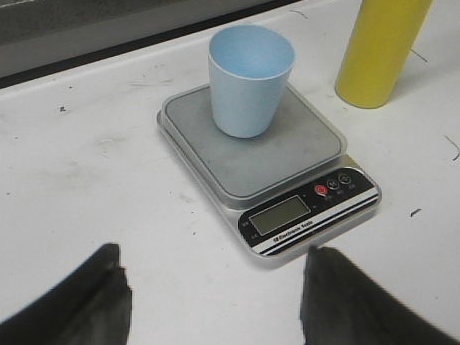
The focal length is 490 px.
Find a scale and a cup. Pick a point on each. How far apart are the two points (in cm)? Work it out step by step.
Scale: pixel (287, 188), depth ≈ 44.6 cm
Cup: pixel (252, 58), depth ≈ 45.2 cm
Offset across the image ≈ 12.4 cm
Depth offset = 45.2 − 44.6 = 0.6 cm
Distance = √(offset across the image² + depth offset²) = √(12.4² + 0.6²) = 12.4 cm
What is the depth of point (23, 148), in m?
0.485
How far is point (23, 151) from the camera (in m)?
0.483
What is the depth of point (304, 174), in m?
0.447
